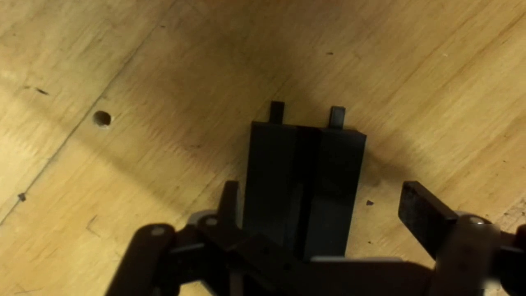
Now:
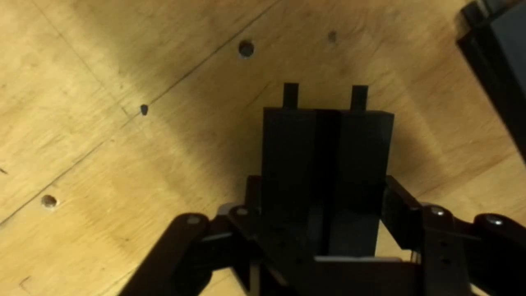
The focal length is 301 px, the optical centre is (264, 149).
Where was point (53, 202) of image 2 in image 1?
[106, 120]
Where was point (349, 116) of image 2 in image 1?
moved
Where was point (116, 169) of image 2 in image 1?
[171, 61]
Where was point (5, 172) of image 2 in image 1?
[46, 93]
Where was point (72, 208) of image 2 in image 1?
[130, 121]
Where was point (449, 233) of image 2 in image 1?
on the gripper
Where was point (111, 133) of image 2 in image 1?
[159, 17]
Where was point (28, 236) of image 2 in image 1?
[87, 165]
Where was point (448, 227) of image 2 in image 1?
on the gripper
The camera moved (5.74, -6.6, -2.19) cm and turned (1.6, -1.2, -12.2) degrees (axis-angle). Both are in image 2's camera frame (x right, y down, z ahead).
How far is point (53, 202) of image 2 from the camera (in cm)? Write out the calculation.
Same point in image 1: (106, 120)
Lens distortion: small
Without the rotation = (106, 120) rotated by (-1.6, 1.2, 12.2) degrees = (123, 97)
Disparity in y = 97 − 202 = -105 px
Pixels from centre = 97 − 149 = -52 px
Depth = (focal length × move down − pixels from centre × move ahead) ÷ disparity = (301 × (-6.6) − (-52) × (-2.19)) ÷ (-105) = (-1986.6 − 113.88) ÷ (-105) = -2100.48 ÷ (-105) = 20.0 cm
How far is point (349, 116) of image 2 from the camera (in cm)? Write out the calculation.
Same point in image 1: it moved, so can't triangulate
Depth by eye ≈ 14.6 cm
